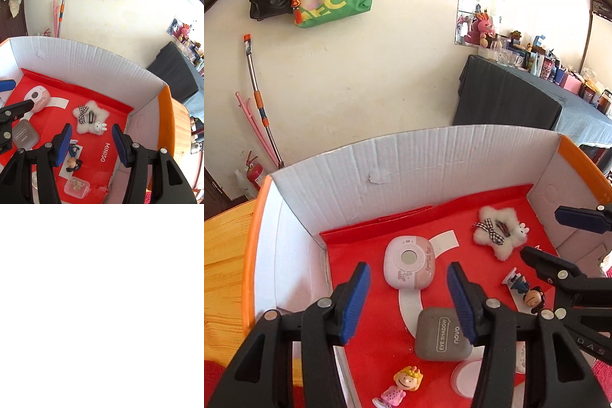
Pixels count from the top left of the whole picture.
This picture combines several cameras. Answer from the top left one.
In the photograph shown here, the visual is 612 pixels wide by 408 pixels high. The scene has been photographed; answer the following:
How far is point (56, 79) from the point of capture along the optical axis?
6.59 inches

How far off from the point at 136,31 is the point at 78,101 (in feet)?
3.293

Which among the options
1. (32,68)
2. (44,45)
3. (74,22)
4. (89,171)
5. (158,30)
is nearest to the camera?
(44,45)

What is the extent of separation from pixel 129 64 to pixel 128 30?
0.985 m

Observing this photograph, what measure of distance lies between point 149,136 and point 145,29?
3.408 ft

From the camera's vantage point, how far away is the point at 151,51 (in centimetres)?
91.2

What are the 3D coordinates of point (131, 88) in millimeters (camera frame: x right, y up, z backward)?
(43, 19, -142)

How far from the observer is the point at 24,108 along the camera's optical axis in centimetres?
9.4

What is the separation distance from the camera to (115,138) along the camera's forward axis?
0.102 m

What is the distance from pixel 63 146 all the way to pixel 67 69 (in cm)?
11.7

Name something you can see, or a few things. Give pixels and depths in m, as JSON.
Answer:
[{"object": "fluffy white star clip", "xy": [90, 120], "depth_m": 0.161}, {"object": "dark-haired figurine", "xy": [74, 156], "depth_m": 0.127}, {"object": "red Miniso bag", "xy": [106, 152], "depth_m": 0.155}]

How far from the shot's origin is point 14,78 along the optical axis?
5.86 inches

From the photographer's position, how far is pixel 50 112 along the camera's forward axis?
6.38 inches

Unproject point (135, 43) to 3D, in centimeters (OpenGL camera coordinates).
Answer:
(38.1, 62.6, -90.1)

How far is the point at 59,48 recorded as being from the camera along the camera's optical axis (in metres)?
0.116

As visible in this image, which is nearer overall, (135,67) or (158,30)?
(135,67)

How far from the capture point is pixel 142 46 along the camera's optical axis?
0.896 m
